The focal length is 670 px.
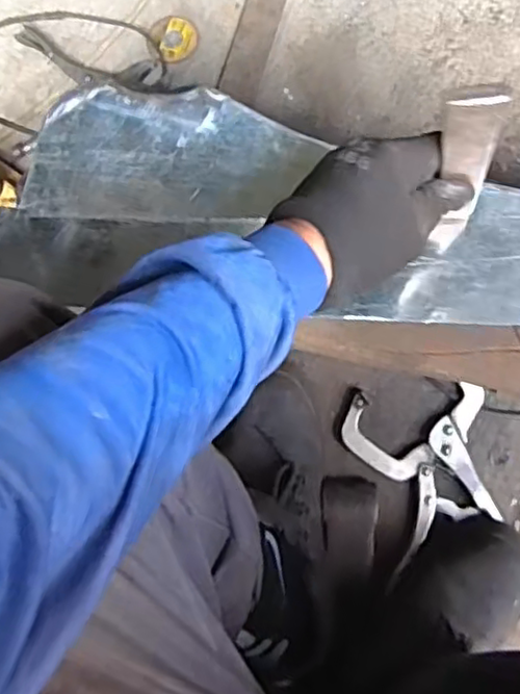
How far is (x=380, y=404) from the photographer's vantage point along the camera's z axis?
0.80m

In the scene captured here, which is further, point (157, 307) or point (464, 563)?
point (464, 563)

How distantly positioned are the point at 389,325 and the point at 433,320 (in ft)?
0.11

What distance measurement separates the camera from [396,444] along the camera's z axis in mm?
790

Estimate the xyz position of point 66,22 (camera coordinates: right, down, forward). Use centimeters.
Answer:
(-26.5, -44.1, 85.5)

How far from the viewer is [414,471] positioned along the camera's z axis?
780 millimetres

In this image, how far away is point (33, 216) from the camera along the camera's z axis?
0.53 meters

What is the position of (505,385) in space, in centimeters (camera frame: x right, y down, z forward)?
(18.6, 2.6, 50.5)

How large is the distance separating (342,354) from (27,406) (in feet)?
0.88

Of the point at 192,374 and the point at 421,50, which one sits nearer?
the point at 192,374

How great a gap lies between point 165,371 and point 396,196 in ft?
0.59

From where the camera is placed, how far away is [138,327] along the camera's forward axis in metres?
0.34

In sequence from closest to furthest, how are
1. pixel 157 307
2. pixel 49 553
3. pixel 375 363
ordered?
pixel 49 553
pixel 157 307
pixel 375 363

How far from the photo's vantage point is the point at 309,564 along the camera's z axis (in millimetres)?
663

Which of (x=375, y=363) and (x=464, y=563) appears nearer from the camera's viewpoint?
(x=375, y=363)

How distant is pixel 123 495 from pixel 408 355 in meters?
0.25

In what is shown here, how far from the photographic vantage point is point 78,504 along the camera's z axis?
32.0 cm

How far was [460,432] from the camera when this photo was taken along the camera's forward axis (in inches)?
30.44

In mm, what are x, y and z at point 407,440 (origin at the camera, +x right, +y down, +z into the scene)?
(170, 101, 789)

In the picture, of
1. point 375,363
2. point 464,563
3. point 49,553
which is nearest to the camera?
point 49,553

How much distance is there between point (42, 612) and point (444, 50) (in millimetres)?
778

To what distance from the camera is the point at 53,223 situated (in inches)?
20.91

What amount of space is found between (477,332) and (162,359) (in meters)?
0.27
